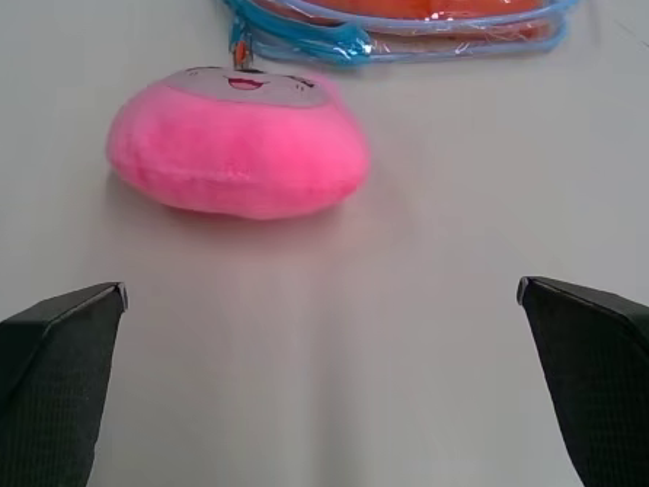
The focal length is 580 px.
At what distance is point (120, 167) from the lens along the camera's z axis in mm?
203

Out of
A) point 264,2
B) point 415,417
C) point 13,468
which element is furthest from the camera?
point 264,2

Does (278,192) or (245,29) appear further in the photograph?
(245,29)

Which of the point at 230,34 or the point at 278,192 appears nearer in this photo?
the point at 278,192

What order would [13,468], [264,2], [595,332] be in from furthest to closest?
[264,2] > [595,332] > [13,468]

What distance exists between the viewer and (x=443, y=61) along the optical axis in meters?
0.30

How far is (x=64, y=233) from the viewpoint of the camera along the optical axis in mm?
230

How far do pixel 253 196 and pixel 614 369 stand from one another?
141mm

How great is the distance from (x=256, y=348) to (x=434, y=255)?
8.2 centimetres

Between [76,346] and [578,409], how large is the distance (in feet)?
0.24

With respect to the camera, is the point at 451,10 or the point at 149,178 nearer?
the point at 149,178

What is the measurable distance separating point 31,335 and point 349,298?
0.525ft

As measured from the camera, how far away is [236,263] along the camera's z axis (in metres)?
0.23

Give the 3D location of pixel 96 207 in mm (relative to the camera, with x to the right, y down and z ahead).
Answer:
(-96, -15, 238)

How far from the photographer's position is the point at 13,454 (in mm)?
59

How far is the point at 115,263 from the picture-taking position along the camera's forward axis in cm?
22.3

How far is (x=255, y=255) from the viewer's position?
23.0 cm

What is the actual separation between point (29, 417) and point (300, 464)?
13.7 cm

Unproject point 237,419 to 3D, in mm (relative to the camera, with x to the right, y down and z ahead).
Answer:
(-29, 60, 193)

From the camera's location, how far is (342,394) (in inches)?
7.92

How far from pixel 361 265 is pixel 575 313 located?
14.7 centimetres

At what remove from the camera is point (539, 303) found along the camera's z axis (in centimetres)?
9.6

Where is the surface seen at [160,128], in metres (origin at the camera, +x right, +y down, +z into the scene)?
(-0.057, -0.040, 0.198)
